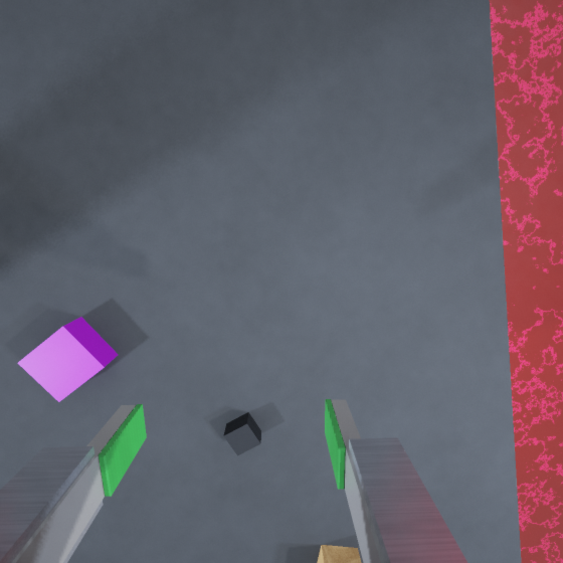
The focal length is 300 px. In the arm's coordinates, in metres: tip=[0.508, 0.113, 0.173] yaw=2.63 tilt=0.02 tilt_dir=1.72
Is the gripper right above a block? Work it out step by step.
Block: pixel (242, 433)
Spot straight below the gripper: (253, 321)
Offset right in the image ≈ -0.012 m
Offset up in the image ≈ -0.095 m
Image right, in the arm's axes = (cos(yaw), sin(yaw)) = (cos(2.63), sin(2.63)) = (-0.872, 0.490)
Image up, in the arm's axes = (-sin(yaw), cos(yaw)) = (-0.490, -0.872)
Move = offset right × image right + offset up × image up = -0.012 × (-0.872, 0.490) + (-0.095) × (-0.490, -0.872) = (0.057, 0.077) m
New position = tip + move = (0.508, 0.113) + (0.057, 0.077) = (0.565, 0.190) m
Length of the move = √(0.057² + 0.077²) = 0.096 m
Lined up (within 0.02 m)? 0.096 ≥ 0.02, so no
